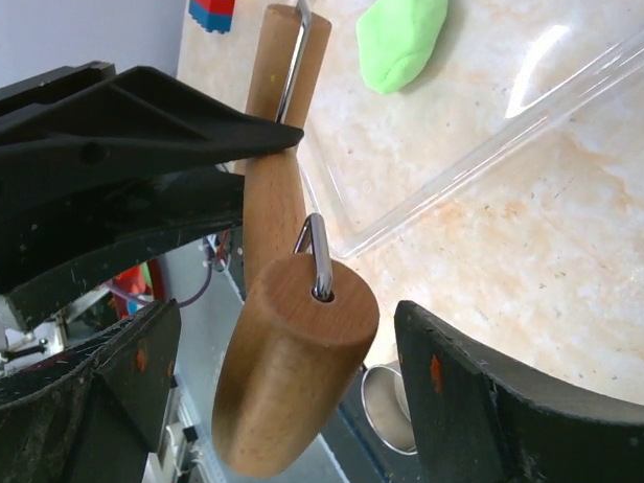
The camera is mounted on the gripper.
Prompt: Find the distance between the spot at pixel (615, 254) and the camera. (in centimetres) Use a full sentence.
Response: The distance from the camera to the spot at pixel (615, 254) is 24.8 centimetres.

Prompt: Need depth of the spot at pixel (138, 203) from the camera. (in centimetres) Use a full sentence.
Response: The depth at the spot at pixel (138, 203) is 18.6 centimetres.

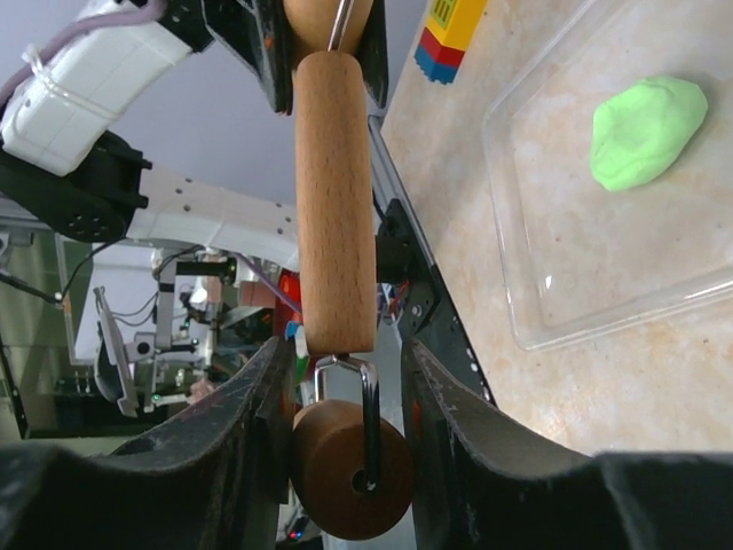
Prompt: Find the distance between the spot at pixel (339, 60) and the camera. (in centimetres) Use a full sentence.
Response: The distance from the camera to the spot at pixel (339, 60) is 14.7 centimetres.

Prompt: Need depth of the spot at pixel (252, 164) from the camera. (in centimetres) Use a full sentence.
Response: The depth at the spot at pixel (252, 164) is 86.1 centimetres.

